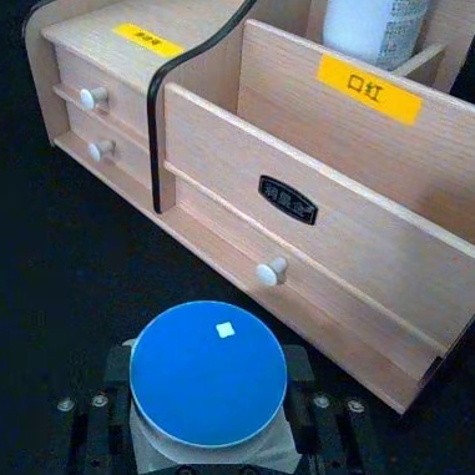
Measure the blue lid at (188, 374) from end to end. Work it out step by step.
True span: about 4.5 cm
Edges: (131, 374), (286, 374)
Apparent span = 286 - 131 = 155 px
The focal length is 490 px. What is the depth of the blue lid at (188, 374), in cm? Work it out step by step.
Depth = focal length * true span / apparent span = 490 * 4.5 / 155 = 14.2 cm
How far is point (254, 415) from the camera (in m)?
0.135
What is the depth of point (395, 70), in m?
0.222
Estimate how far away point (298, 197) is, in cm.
20.0
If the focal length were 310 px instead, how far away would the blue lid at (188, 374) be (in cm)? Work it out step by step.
Depth = focal length * true span / apparent span = 310 * 4.5 / 155 = 9.0 cm
